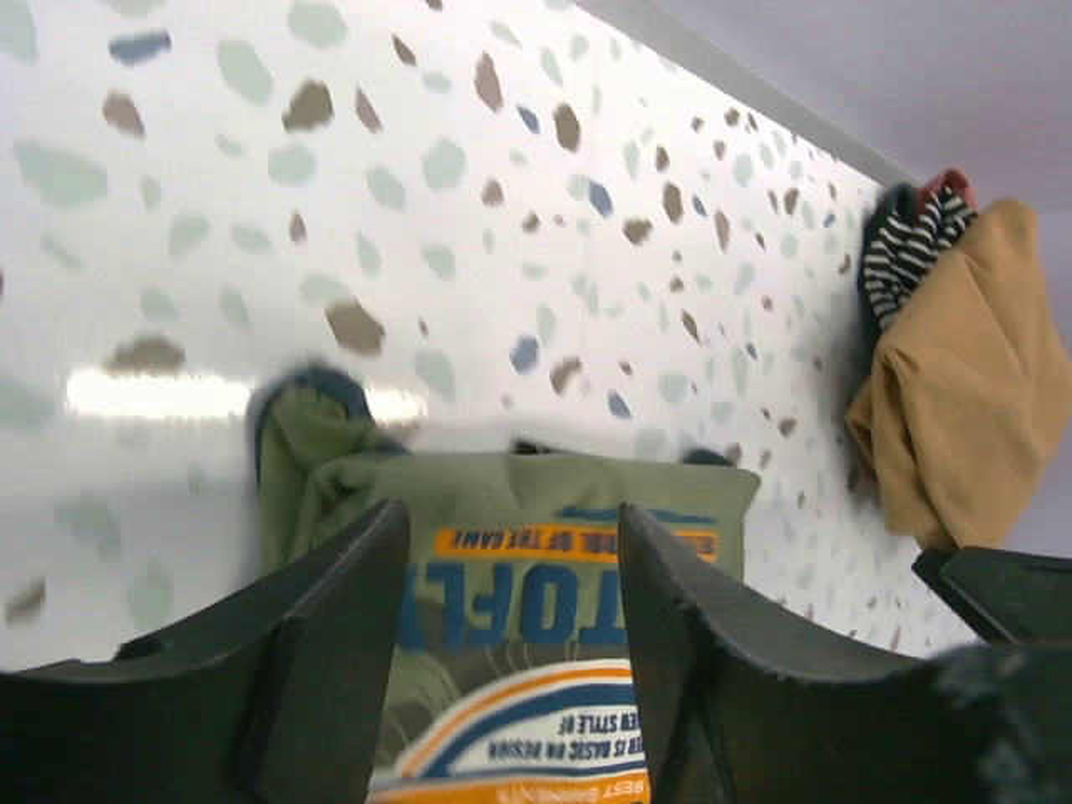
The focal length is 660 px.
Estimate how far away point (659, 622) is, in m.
0.101
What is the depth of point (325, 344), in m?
0.209
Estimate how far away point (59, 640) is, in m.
0.166
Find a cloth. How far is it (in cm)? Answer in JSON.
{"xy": [958, 417], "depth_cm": 38.5}
